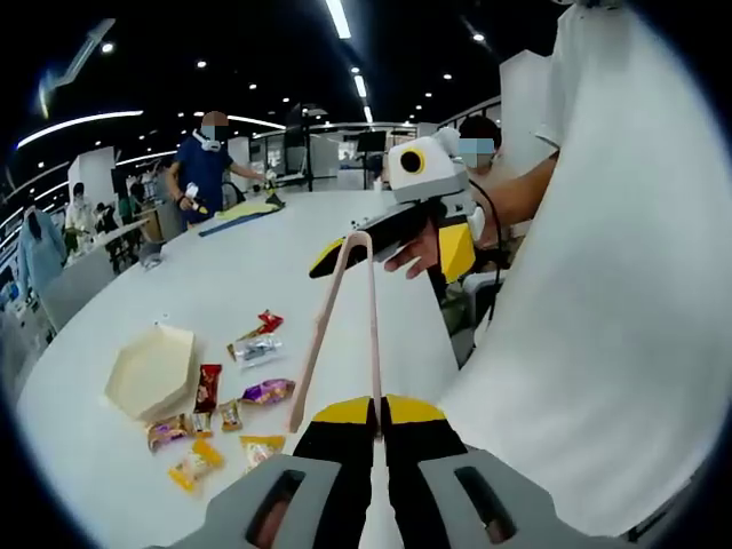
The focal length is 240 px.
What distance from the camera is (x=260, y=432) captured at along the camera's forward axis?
22.4 centimetres

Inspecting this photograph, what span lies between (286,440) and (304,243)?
640 millimetres

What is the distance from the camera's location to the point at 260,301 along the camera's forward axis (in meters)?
0.467

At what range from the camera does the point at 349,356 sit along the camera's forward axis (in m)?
0.346

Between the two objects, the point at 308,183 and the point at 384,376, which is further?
the point at 308,183

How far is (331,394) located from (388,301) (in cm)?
23.3

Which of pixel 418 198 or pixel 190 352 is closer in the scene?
pixel 418 198

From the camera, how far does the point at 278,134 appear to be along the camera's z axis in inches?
187.07

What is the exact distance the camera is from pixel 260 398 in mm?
250

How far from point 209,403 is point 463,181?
0.405 meters

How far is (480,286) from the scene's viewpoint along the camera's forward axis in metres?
0.763

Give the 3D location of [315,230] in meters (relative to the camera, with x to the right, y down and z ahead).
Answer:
(-0.214, -0.198, 0.879)

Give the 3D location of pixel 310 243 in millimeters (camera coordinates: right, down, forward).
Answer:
(-201, -131, 767)

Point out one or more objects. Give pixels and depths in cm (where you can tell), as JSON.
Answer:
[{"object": "dark red packet", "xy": [208, 387], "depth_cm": 25.6}, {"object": "container", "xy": [149, 368]}, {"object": "purple packet", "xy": [268, 392], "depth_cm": 25.8}]

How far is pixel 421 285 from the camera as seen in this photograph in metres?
0.528

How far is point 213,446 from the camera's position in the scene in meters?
0.192

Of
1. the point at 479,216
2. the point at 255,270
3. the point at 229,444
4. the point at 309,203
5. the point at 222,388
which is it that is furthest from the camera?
the point at 309,203

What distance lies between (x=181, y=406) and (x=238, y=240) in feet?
2.380
